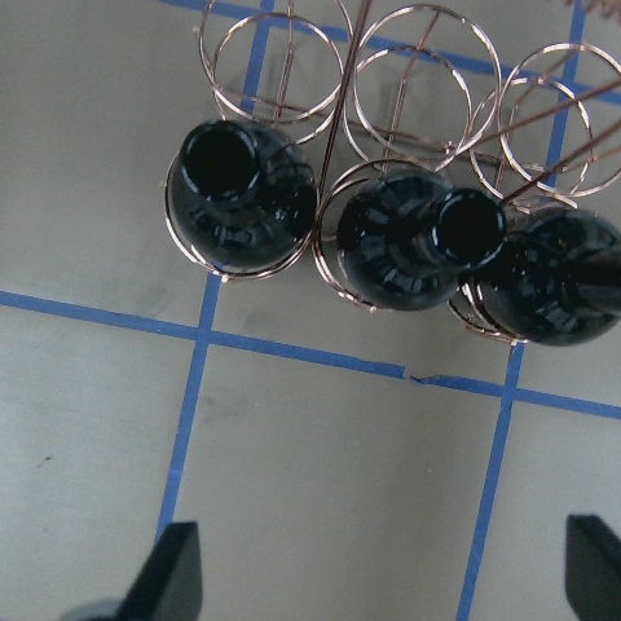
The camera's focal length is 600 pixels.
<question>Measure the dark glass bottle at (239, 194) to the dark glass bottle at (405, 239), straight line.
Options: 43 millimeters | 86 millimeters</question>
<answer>86 millimeters</answer>
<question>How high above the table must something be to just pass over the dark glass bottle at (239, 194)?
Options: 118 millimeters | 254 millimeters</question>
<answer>254 millimeters</answer>
